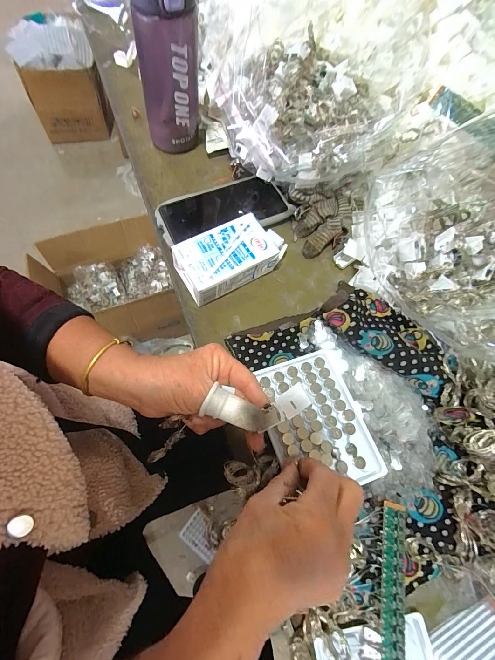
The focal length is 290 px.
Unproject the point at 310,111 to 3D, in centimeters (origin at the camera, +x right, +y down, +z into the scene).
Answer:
(7.3, -26.3, 36.3)

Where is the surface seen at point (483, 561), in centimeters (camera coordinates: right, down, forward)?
(19.8, 19.8, 27.5)

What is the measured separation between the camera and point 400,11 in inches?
15.64

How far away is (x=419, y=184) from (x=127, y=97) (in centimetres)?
45.6

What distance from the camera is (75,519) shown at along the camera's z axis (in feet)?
0.683

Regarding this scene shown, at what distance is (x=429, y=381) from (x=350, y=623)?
0.725ft

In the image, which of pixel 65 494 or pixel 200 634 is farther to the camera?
pixel 65 494

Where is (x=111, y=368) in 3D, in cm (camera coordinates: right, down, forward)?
(-11.9, 3.4, 24.3)

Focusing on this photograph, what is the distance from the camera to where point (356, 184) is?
429 millimetres

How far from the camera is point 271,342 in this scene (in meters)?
0.335

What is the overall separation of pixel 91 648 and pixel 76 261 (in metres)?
0.918

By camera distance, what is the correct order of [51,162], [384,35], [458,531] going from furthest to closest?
[51,162] > [384,35] > [458,531]

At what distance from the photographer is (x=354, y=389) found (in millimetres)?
325

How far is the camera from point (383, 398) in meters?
0.323

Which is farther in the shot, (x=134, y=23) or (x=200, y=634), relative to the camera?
(x=134, y=23)

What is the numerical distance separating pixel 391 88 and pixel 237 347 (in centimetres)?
40.3

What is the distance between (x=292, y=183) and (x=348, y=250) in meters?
0.114

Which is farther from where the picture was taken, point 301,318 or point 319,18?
point 319,18

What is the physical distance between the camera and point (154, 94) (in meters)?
0.367

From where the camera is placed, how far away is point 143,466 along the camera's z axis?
363 millimetres

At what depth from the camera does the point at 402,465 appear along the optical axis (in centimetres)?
30.8

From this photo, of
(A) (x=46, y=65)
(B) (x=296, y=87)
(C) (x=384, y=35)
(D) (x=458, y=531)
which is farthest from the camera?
(A) (x=46, y=65)

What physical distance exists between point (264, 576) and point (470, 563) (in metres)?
0.213
